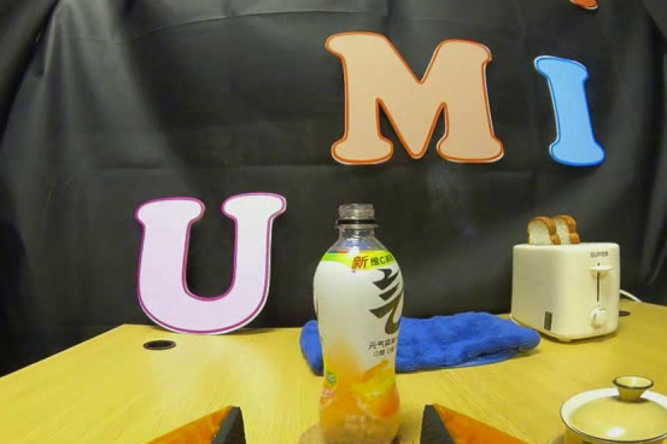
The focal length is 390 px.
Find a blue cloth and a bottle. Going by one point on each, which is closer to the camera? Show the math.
Blue cloth: at (466, 338), depth: about 48.0 cm
Bottle: at (360, 284), depth: about 22.9 cm
Comparison: 22.9 < 48.0
Closer to the camera: bottle
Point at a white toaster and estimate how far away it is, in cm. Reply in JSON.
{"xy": [562, 272], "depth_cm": 48.4}
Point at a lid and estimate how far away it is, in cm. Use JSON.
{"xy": [621, 416], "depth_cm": 16.3}
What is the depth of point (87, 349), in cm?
51.0
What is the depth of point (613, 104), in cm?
68.3
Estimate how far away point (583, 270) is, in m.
0.464
